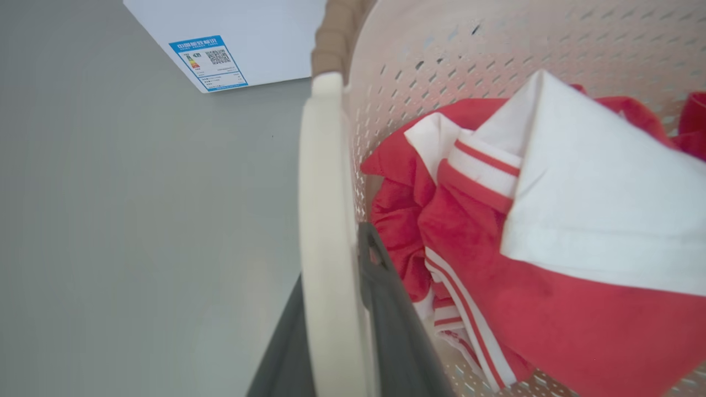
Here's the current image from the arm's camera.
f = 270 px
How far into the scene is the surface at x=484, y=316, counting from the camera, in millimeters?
126 mm
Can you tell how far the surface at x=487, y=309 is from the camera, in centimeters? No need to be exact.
12 cm
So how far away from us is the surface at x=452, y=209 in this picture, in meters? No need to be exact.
0.14 m
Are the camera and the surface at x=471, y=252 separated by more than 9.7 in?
No
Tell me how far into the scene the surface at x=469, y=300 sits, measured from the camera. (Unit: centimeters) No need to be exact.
14 cm
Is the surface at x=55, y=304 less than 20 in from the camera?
Yes
